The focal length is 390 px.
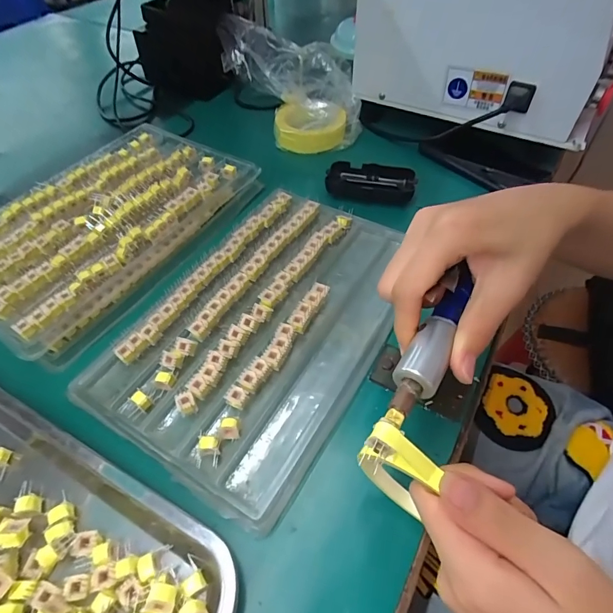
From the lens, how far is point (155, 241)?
424 mm

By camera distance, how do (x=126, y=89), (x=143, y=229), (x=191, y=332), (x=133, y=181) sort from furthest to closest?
(x=126, y=89)
(x=133, y=181)
(x=143, y=229)
(x=191, y=332)

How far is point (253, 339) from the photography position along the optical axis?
14.60 inches

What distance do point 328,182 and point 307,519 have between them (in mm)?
374

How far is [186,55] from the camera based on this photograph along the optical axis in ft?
2.206

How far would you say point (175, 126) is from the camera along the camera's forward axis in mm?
657

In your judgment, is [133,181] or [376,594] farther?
[133,181]

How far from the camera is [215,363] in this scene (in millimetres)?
337

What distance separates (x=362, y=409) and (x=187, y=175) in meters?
0.341

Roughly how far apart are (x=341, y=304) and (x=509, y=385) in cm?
22.8

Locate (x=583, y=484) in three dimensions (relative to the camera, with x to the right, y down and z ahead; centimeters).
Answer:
(28.1, 18.0, 39.9)

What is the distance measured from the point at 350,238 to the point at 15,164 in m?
0.536

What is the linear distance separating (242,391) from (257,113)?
523mm

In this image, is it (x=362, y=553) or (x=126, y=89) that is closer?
(x=362, y=553)

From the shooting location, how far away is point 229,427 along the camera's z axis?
0.304 meters

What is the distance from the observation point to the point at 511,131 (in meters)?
0.510

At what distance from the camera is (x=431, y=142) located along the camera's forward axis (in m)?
0.541

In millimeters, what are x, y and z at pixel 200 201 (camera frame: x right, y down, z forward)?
(-124, -122, 461)

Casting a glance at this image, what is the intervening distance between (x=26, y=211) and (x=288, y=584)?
0.457m

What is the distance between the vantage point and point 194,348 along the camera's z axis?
358 mm

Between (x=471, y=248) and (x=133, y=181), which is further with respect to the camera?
(x=133, y=181)

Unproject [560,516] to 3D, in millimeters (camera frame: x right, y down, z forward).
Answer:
(263, 217, 408)

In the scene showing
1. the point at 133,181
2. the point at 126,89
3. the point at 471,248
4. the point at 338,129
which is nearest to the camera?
the point at 471,248
